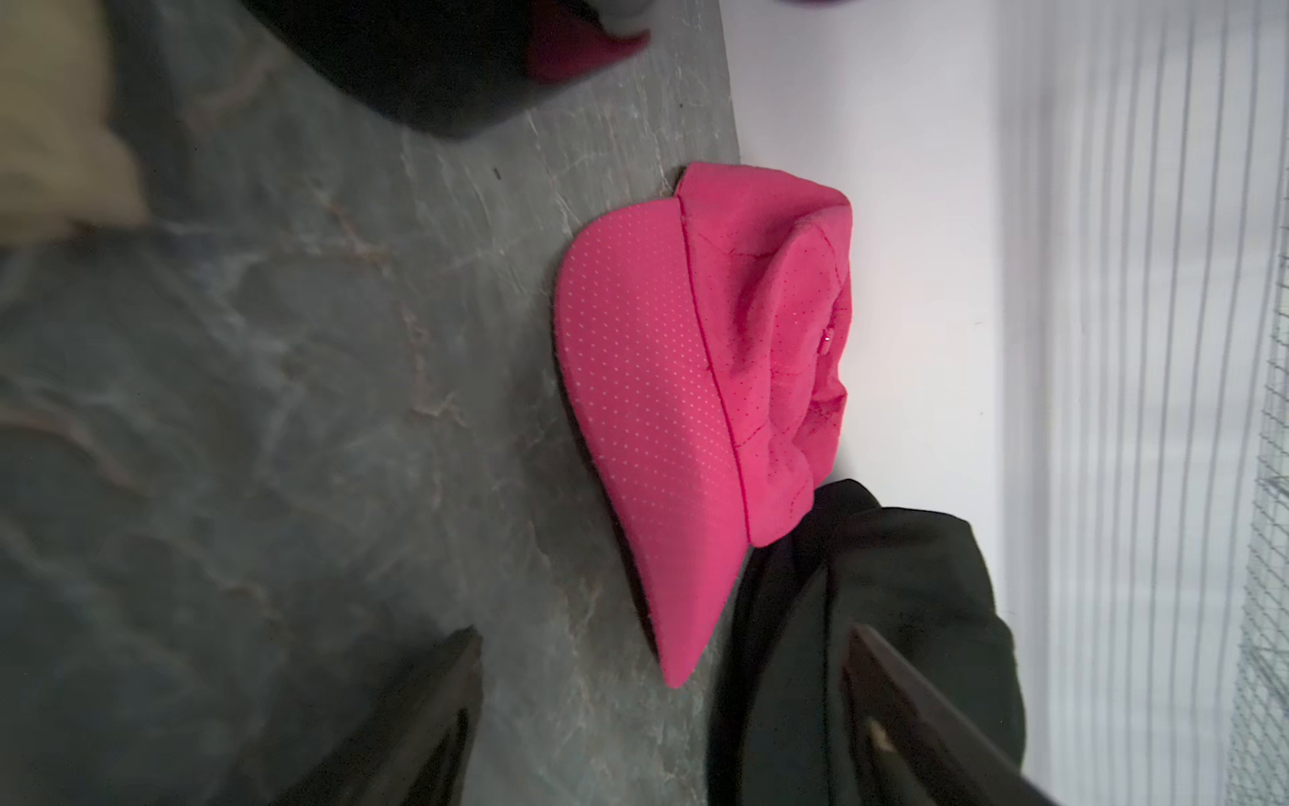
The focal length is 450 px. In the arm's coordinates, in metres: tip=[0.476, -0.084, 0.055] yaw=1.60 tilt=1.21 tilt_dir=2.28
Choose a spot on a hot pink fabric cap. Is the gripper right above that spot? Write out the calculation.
Hot pink fabric cap: at (705, 283)
Where the gripper would land: (515, 628)
Error right in the image ≈ 0.073 m
Error up in the image ≈ 0.105 m
Image right, in the arm's axes = (cos(yaw), sin(yaw)) = (cos(1.60), sin(1.60)) = (-0.029, 1.000)
Image up, in the arm's axes = (-sin(yaw), cos(yaw)) = (-1.000, -0.029)
Move = error right · image right + error up · image up = 0.073 · (-0.029, 1.000) + 0.105 · (-1.000, -0.029) = (-0.107, 0.070) m
Goal = tip + move = (0.476, -0.084) + (-0.107, 0.070) = (0.369, -0.014) m
Distance to move = √((-0.107)² + 0.070²) = 0.128 m
Lined up (within 0.02 m)? 0.128 ≥ 0.02, so no
